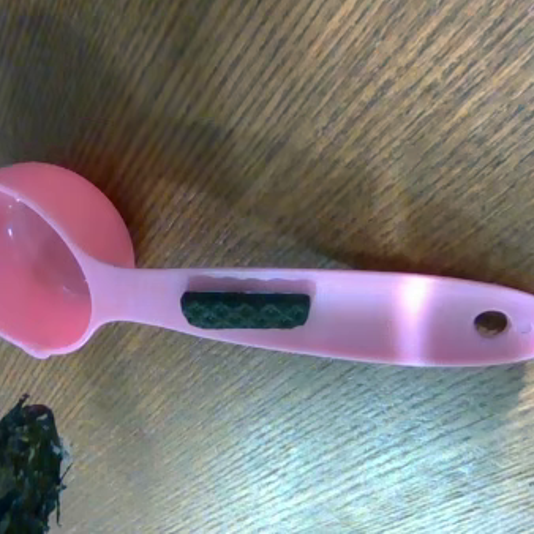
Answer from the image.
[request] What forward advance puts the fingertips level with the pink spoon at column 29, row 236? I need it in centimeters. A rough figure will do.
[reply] Looks like 5 centimeters.
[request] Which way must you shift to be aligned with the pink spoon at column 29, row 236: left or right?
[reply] That's left.
